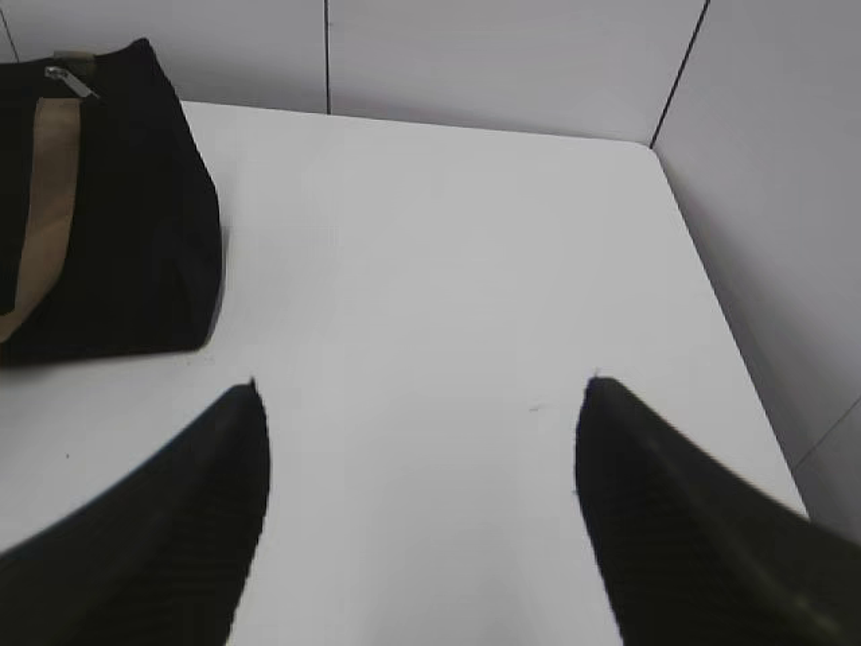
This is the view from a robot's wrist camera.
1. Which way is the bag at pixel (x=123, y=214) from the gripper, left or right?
left
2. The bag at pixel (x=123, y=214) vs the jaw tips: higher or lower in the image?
higher
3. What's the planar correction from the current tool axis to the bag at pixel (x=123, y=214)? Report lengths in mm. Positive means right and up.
-189, -54
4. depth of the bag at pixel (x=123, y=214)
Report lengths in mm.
427
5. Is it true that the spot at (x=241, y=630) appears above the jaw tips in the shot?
no
